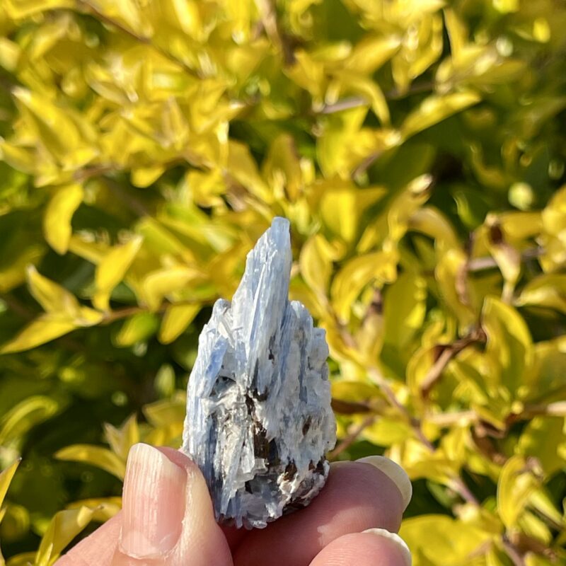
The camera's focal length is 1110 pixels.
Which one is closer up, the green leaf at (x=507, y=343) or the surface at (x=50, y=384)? green leaf at (x=507, y=343)
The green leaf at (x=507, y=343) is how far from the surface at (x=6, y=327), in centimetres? 21.8
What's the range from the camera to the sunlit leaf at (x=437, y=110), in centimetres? 42.2
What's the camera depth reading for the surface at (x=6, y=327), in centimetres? 48.3
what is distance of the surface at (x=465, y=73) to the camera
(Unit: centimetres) 43.1
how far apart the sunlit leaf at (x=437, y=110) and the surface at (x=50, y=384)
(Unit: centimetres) 20.6
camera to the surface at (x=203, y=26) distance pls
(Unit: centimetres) 43.1
